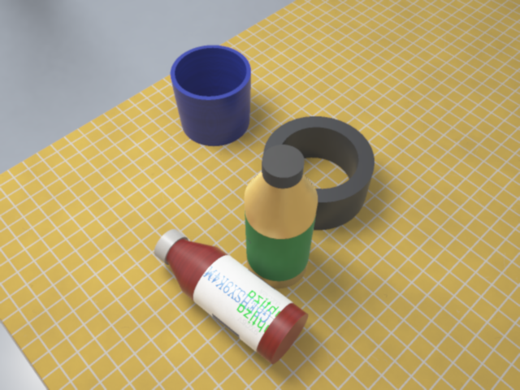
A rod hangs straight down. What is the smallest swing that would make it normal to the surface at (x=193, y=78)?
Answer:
88°
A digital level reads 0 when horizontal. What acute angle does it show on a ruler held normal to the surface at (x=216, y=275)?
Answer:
83°
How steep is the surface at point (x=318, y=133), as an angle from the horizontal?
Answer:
90°
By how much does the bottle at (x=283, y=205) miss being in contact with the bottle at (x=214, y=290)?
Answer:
7 mm
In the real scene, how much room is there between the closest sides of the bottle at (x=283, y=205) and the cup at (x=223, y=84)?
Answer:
121 mm
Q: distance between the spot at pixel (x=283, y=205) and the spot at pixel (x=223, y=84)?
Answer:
258 mm
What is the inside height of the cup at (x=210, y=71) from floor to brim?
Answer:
70 mm
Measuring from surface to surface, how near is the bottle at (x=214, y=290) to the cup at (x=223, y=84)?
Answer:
124 mm
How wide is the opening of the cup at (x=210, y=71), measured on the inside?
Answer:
73 mm
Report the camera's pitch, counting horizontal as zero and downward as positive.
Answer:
55°
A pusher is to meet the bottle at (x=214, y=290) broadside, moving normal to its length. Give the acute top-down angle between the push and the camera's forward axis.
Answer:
39°
